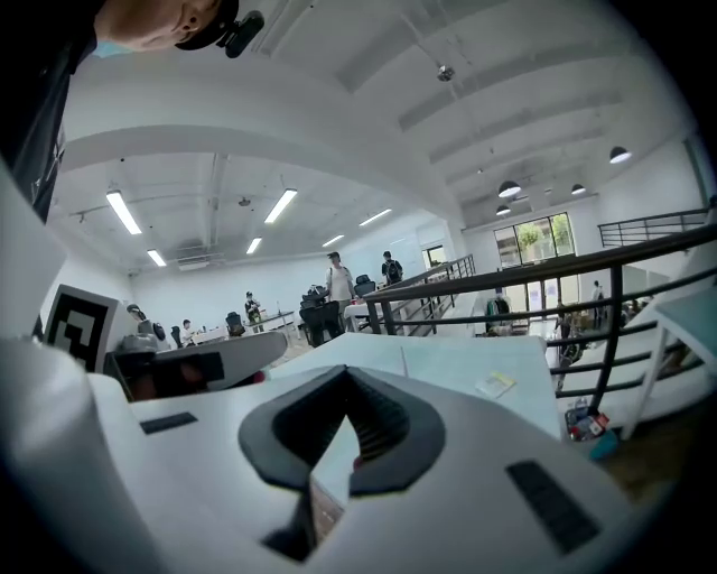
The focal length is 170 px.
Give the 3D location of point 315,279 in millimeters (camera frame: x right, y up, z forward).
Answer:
(-1355, 298, 6356)

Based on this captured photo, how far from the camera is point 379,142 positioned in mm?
1682

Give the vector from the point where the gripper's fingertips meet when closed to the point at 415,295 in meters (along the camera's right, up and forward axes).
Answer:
(0.394, 0.005, 0.877)

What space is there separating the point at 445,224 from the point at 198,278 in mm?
7500

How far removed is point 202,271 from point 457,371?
20.760 ft

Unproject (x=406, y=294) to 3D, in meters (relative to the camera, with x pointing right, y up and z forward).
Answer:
(0.343, -0.042, 1.024)

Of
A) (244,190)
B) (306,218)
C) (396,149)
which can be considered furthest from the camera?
(306,218)

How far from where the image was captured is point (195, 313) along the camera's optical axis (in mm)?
4036

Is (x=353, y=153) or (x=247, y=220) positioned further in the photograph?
(x=247, y=220)

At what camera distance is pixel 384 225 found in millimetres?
5488

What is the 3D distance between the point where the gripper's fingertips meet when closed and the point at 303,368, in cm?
86.1

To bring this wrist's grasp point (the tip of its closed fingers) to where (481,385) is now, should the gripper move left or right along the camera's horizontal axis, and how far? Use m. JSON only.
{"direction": "right", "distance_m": 0.381}

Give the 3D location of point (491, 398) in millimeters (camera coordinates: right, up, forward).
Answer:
(360, -285, 314)

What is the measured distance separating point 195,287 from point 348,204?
17.751ft

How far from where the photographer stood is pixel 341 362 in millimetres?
817

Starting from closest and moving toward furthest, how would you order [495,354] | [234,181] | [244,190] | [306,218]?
[495,354]
[234,181]
[244,190]
[306,218]

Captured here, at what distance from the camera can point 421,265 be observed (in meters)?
5.01

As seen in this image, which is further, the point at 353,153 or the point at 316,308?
the point at 316,308

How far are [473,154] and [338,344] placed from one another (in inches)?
193.92

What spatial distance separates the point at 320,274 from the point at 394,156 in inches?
198.13

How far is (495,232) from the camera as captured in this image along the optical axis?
4656mm

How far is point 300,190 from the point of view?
3538mm

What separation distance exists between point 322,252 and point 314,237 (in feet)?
2.24

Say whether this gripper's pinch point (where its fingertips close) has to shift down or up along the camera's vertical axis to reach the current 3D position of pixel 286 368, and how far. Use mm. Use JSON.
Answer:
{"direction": "down", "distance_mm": 404}

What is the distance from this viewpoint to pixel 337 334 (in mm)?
2267

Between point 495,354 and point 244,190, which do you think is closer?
point 495,354

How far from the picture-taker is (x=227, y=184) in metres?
2.44
